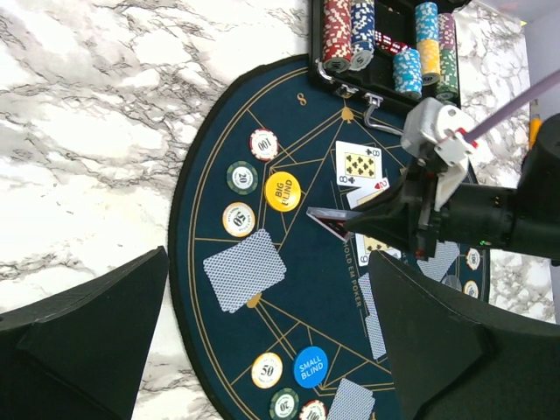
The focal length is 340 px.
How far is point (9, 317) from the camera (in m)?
0.078
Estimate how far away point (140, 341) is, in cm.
12.0
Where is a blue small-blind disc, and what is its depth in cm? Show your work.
Location: (310, 363)
Edge pixels: (310, 346), (310, 388)
Size in the image = 388 - 346 = 42 px
True size ≈ 5.0 cm
Distance = focal length × true size / size in the image = 340 × 5.0 / 42 = 40.5 cm
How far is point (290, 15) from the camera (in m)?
0.469
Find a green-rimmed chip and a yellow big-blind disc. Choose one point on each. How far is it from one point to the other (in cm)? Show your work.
Green-rimmed chip: at (241, 174), depth ≈ 40.5 cm
Yellow big-blind disc: at (283, 192), depth ≈ 42.9 cm
Gap across the image ≈ 5.2 cm
Depth gap = 42.9 - 40.5 = 2.4 cm
Distance = √(gap across the image² + depth gap²) = √(5.2² + 2.4²) = 5.7 cm
